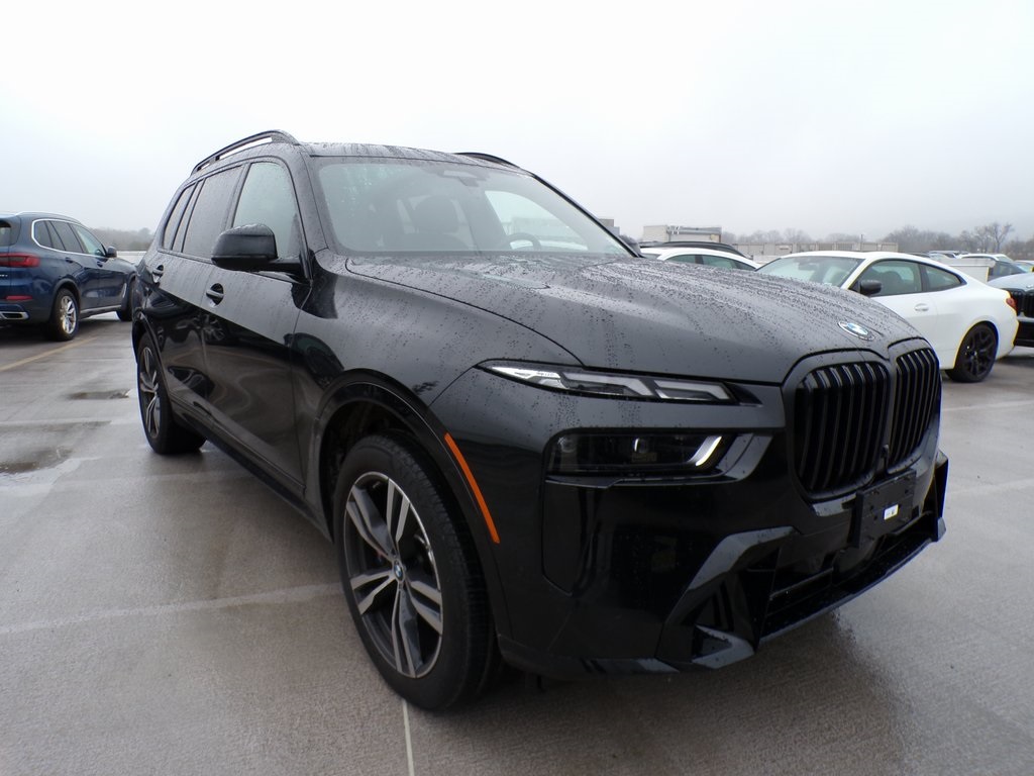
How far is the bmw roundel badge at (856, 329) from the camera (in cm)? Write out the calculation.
Endpoints: (838, 322), (871, 336)
True size ≈ 9.5 cm
Apparent size = √((871 - 838)² + (336 - 322)²) = 36 px
Focal length ≈ 720 px
Depth = focal length · true size / apparent size = 720 · 9.5 / 36 = 190.0 cm
